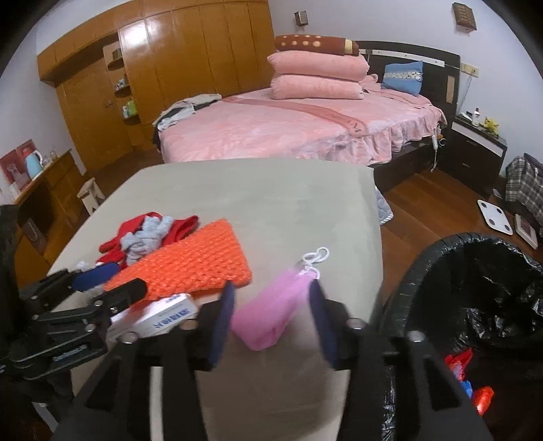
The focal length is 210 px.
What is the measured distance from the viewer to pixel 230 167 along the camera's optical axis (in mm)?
394

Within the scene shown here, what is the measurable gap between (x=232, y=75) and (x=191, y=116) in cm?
206.1

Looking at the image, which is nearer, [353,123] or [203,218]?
[203,218]

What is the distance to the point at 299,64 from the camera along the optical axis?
95.1 centimetres

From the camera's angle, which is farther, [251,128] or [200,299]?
[251,128]

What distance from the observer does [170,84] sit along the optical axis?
2120 mm

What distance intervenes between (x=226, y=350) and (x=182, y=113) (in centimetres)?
162.9

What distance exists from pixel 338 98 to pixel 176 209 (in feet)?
3.980

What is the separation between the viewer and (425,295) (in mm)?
157

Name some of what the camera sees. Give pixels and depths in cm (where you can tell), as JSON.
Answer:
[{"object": "black-lined trash bin", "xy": [475, 292]}, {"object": "beige table", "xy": [271, 210], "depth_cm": 28.0}]

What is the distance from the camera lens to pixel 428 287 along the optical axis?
159 mm

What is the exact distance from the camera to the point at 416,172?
1.142m

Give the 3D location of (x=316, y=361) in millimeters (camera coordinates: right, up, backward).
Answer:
(35, -102, -139)

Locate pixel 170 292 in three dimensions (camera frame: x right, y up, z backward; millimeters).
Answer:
(-90, -54, -164)

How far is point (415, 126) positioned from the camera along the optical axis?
90.5cm

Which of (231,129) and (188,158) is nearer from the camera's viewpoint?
(188,158)

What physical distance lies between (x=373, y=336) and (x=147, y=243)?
243 mm

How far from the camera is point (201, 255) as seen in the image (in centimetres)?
19.1
